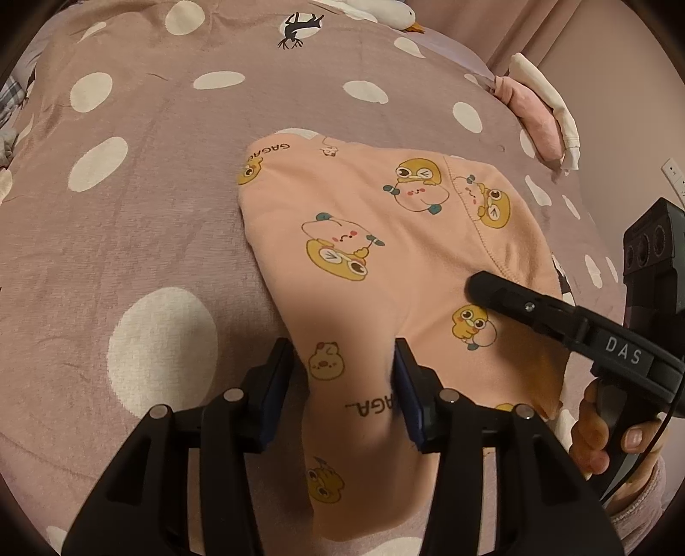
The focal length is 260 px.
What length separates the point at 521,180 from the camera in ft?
1.09

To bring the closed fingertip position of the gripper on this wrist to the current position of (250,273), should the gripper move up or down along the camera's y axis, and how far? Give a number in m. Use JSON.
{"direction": "up", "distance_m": 0.038}

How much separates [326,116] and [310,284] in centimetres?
22.4

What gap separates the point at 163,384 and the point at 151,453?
6.2cm

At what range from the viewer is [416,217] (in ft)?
0.48

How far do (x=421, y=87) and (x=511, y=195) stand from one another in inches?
12.30

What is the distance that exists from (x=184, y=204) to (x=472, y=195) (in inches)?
7.56

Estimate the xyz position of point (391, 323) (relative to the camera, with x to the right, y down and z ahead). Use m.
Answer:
(0.021, 0.019, 0.111)

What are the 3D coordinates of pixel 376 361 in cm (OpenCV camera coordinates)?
(1.2, 3.1, 9.7)

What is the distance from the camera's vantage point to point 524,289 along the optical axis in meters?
0.11

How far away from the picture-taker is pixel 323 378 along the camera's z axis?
0.300ft

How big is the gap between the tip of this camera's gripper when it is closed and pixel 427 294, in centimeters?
5.2

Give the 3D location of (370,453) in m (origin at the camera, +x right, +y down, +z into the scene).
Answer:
(0.010, 0.065, 0.083)

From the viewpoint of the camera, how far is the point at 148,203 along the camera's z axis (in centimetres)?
13.5

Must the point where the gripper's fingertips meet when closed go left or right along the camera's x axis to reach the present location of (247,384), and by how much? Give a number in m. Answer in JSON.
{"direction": "left", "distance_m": 0.033}

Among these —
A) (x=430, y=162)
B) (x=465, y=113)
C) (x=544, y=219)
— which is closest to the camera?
(x=430, y=162)

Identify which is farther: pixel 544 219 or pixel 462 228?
pixel 544 219

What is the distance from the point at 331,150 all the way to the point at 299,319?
11.5 cm

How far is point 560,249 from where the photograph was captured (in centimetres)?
27.5

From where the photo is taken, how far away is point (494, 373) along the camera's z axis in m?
0.12

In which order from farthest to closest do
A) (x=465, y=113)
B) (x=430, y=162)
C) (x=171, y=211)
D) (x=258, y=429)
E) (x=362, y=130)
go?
(x=465, y=113), (x=362, y=130), (x=430, y=162), (x=171, y=211), (x=258, y=429)

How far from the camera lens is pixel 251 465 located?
0.300ft

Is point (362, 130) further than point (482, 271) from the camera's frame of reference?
Yes

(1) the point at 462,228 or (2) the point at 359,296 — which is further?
(1) the point at 462,228

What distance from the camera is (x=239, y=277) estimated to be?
133mm

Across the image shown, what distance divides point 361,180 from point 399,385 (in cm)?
11.7

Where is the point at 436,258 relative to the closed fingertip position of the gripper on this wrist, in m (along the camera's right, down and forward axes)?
(0.052, -0.047, 0.010)
